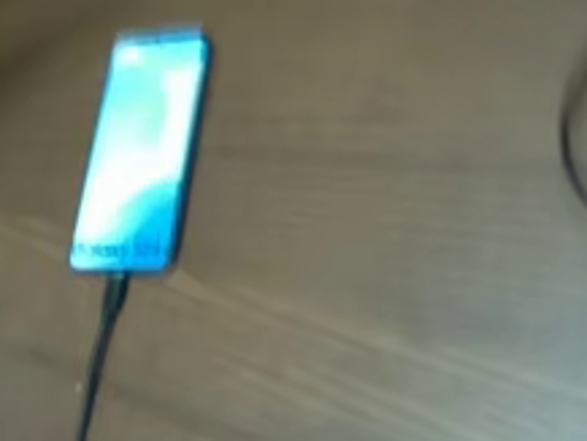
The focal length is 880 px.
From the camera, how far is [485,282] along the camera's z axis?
0.460 metres

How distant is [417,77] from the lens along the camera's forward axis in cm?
51.4

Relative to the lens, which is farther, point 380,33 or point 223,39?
point 223,39

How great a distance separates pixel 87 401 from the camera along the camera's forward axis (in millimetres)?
536

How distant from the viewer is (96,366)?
54.0 centimetres

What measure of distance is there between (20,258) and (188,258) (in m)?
0.125

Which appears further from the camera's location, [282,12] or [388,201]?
[282,12]

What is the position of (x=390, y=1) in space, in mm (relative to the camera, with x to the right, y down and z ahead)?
(62, -138, 539)

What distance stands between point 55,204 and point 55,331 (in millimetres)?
86

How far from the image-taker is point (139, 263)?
0.545m

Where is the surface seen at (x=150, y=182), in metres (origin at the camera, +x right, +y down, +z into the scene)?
(-0.088, -0.025, 0.559)

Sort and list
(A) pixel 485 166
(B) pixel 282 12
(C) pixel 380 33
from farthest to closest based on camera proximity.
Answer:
(B) pixel 282 12
(C) pixel 380 33
(A) pixel 485 166

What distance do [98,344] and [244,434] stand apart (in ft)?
0.367

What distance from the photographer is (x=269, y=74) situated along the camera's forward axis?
0.558 m

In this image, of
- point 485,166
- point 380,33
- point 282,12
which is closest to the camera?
point 485,166

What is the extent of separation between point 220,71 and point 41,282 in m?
0.175

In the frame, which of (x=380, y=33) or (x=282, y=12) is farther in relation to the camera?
(x=282, y=12)

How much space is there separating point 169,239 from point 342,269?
0.369 ft

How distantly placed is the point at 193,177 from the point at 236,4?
12.5cm

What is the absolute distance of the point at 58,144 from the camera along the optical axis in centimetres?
61.0

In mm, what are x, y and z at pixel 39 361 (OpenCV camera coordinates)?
(-152, 83, 559)

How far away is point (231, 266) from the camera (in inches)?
20.66

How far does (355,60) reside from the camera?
0.536 m
